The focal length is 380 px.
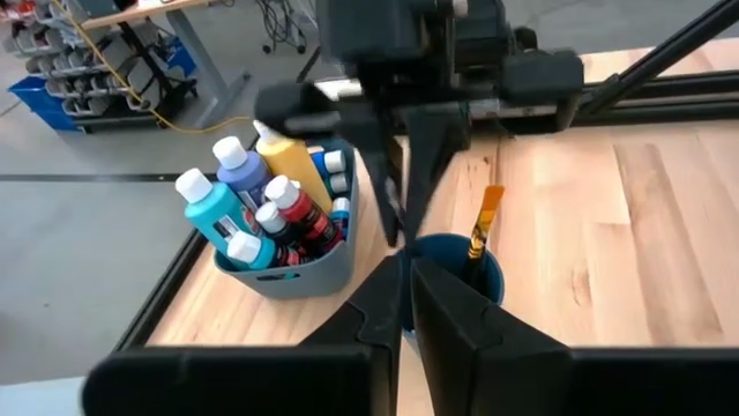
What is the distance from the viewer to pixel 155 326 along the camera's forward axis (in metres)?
0.454

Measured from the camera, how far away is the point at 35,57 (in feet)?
8.268

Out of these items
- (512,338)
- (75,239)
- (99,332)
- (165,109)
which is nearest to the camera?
(512,338)

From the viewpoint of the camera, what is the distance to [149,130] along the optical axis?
275.5cm

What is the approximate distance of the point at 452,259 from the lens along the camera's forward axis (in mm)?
286

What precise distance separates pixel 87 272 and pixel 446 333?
7.711ft

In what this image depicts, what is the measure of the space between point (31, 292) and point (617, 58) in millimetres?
2562

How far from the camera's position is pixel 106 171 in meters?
2.501

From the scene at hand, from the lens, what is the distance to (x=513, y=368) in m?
0.045

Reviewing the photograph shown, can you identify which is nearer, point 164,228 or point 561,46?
point 164,228

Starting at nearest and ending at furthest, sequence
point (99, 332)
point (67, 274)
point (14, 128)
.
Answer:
point (99, 332)
point (67, 274)
point (14, 128)

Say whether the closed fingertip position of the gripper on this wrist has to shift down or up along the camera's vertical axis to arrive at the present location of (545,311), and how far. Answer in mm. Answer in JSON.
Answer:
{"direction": "down", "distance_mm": 75}

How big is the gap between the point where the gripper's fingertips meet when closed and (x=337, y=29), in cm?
11.8

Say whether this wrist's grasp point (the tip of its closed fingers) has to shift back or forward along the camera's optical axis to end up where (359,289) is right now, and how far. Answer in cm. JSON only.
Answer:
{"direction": "back", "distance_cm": 2.7}

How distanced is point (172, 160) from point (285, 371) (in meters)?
2.710

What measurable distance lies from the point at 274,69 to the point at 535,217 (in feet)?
9.470

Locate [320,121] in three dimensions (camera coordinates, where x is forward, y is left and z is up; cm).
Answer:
(24.5, 3.4, 5.9)

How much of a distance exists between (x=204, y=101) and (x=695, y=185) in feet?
9.964

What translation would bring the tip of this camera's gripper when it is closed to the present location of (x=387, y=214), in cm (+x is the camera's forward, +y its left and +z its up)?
(10.9, 0.1, 1.7)

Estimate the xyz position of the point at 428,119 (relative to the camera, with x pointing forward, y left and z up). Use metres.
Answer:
(0.202, -0.030, 0.049)

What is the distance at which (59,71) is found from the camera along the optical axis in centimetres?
250.0

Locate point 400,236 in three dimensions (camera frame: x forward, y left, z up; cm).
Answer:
(23.8, -1.7, -1.6)

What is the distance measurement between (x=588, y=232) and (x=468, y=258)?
20.0 centimetres

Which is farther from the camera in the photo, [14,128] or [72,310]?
[14,128]

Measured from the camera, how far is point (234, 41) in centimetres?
351.2

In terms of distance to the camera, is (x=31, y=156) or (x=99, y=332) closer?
(x=99, y=332)

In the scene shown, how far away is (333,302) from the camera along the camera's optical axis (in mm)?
415
